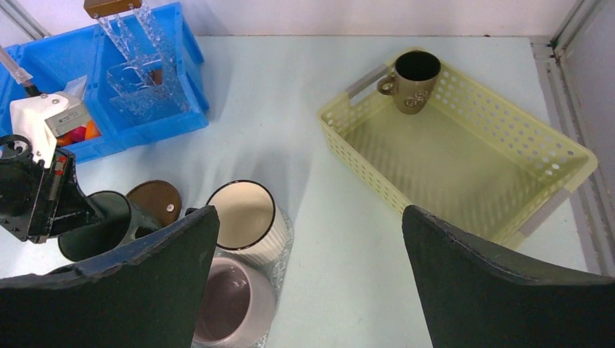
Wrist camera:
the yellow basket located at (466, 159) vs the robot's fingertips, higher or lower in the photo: higher
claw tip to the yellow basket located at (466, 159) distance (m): 0.403
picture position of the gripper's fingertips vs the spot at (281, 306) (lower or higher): higher
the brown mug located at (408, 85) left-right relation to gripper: right
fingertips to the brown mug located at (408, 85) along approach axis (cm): 30.8
